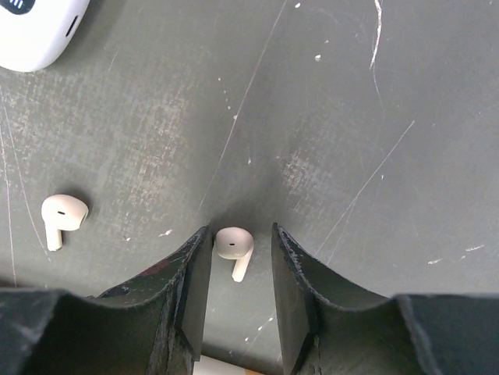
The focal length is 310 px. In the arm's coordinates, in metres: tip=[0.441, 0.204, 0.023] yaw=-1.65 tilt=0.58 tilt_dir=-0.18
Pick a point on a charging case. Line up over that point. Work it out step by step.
Charging case: pixel (37, 27)
Spot straight below the gripper: (241, 231)
Offset right in the picture ≈ -0.069 m
Offset up in the picture ≈ 0.084 m
Picture right, in the arm's axes = (cos(yaw), sin(yaw)) = (cos(-1.65), sin(-1.65)) = (-0.079, -0.997)
Picture up, in the arm's axes = (-sin(yaw), cos(yaw)) = (0.997, -0.079)
Move = offset right × picture right + offset up × picture up = -0.069 × (-0.079, -0.997) + 0.084 × (0.997, -0.079) = (0.089, 0.062) m
Target = tip + move = (0.441, 0.204) + (0.089, 0.062) = (0.530, 0.266) m
Distance to move = √(0.089² + 0.062²) = 0.108 m
Already lined up (within 0.02 m)? 0.108 ≥ 0.02, so no
